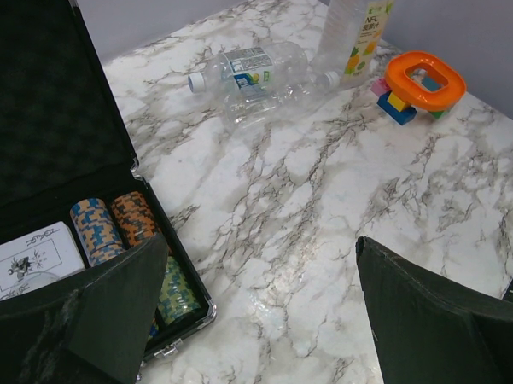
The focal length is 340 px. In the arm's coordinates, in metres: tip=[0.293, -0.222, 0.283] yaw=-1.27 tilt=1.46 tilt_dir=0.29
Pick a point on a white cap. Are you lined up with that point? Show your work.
White cap: at (196, 81)
Spot straight below the gripper: (242, 353)
Offset right in the picture ≈ -0.092 m
Offset up in the picture ≈ 0.374 m
Picture right, in the arm's axes = (cos(yaw), sin(yaw)) = (cos(-1.27), sin(-1.27)) = (0.296, -0.955)
Picture up, in the arm's axes = (-sin(yaw), cos(yaw)) = (0.955, 0.296)
Move = offset right × picture right + offset up × picture up = -0.092 × (0.296, -0.955) + 0.374 × (0.955, 0.296) = (0.330, 0.199) m
Target = tip + move = (0.293, -0.222) + (0.330, 0.199) = (0.623, -0.023) m
Distance to move = √(0.330² + 0.199²) = 0.385 m
Lined up (within 0.02 m)? 0.385 ≥ 0.02, so no
